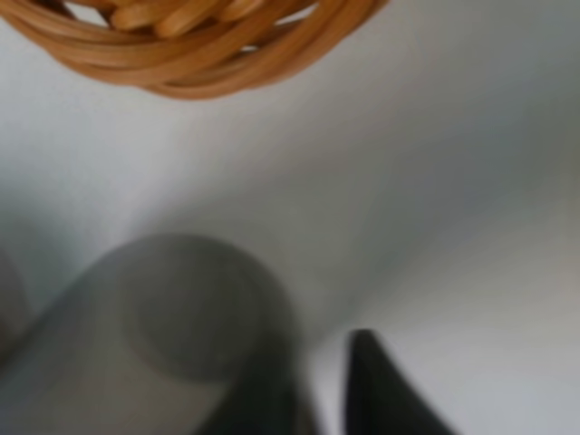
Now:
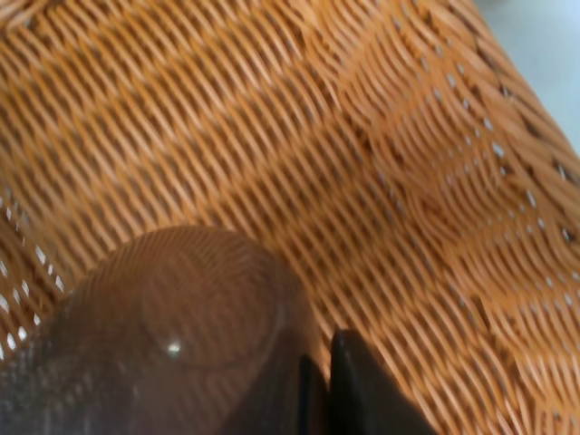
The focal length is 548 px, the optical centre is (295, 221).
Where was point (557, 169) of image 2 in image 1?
out of view
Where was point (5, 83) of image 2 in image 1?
out of view
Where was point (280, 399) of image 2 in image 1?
on the gripper
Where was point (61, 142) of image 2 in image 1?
out of view
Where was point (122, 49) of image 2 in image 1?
out of view
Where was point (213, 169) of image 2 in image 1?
out of view
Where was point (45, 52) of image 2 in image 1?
out of view
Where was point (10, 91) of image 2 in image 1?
out of view
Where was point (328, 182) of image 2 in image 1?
out of view
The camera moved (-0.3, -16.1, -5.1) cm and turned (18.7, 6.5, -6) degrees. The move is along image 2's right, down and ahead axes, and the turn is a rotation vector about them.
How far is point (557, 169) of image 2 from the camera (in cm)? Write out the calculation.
In image 1: out of view, so can't triangulate
Depth ≈ 14.9 cm
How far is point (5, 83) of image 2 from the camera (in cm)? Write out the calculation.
In image 1: out of view, so can't triangulate
Depth ≈ 19.4 cm
